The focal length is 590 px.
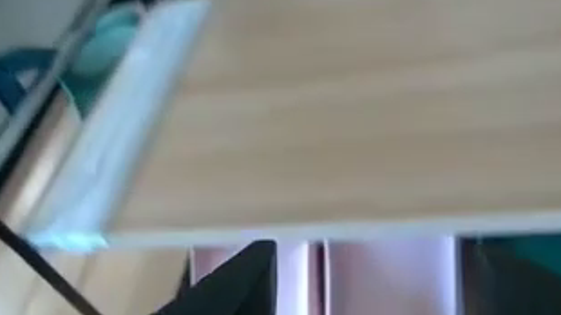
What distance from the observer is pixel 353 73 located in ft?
0.979

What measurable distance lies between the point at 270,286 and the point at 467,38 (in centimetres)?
23.5

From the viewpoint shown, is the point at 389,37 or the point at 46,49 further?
the point at 46,49

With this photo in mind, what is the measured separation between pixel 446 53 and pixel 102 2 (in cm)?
59.9

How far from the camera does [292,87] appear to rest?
0.307 m

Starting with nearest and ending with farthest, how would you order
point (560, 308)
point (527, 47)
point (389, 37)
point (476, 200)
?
point (560, 308) < point (476, 200) < point (527, 47) < point (389, 37)

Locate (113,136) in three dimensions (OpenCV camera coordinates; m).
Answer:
(-0.090, -0.011, 0.327)

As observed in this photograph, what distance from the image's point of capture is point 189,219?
0.868 ft

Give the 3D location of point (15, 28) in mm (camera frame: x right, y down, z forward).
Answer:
(-1310, -643, 3046)

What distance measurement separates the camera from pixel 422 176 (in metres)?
0.239

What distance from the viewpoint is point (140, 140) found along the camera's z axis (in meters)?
0.316

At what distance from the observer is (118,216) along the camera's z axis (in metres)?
0.281

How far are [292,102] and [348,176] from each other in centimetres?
6.3

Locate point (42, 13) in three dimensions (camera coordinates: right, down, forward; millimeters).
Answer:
(-1183, -720, 3059)

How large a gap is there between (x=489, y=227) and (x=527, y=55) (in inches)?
3.81

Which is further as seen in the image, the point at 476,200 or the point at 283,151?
the point at 283,151

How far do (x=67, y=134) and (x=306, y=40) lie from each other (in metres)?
0.370

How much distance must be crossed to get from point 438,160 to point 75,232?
0.559 feet

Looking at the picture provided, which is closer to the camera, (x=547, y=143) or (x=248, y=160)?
(x=547, y=143)

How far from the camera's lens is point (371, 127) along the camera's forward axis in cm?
26.8

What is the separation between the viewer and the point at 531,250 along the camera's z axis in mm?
328

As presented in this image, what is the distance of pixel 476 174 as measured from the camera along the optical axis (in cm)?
23.0

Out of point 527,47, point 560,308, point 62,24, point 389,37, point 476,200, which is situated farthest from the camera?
point 62,24
